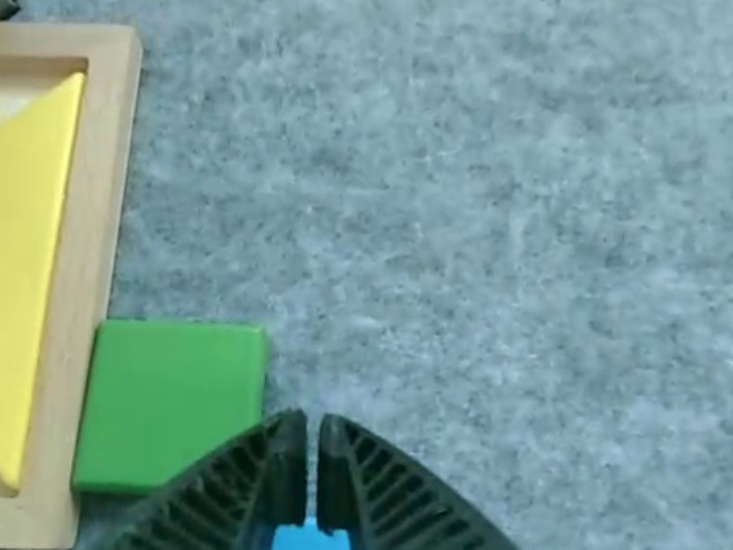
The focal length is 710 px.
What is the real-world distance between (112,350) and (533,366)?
90 millimetres

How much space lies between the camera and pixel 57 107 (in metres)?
0.165

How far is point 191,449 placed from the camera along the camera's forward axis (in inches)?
5.51

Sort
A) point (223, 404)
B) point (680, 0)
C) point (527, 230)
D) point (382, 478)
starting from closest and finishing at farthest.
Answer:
1. point (382, 478)
2. point (223, 404)
3. point (527, 230)
4. point (680, 0)

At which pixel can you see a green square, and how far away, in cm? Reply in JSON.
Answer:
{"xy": [169, 405], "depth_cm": 14.3}

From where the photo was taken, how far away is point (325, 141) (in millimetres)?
173

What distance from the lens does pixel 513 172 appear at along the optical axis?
0.562 feet

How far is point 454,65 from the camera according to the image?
0.181m

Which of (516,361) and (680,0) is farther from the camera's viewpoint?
(680,0)

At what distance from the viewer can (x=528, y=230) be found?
0.545 feet

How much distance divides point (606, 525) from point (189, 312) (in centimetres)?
9.9

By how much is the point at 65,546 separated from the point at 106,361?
3.7 centimetres

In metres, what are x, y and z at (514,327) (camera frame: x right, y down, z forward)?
(0.033, 0.012, 0.159)

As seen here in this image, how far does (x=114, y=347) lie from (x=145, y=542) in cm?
6.4

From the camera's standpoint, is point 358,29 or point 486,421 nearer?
point 486,421

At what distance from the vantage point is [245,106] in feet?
0.578

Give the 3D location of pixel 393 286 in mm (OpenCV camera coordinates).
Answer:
(6, 3, 161)

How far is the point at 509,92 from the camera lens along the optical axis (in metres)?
0.178
